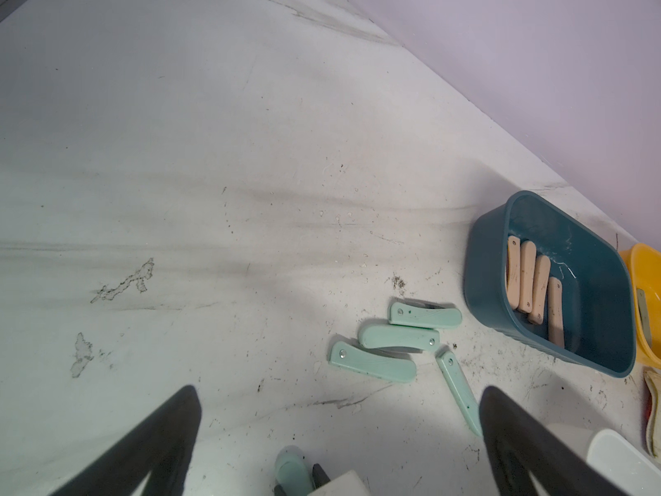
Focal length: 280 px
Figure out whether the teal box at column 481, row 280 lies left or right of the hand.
right
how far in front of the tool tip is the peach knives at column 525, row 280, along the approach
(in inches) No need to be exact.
10 in
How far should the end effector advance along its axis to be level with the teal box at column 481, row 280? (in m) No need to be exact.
0.20 m
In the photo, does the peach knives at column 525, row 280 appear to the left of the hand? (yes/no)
no
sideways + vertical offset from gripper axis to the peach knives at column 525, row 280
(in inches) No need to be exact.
10 in to the right / 5 in down
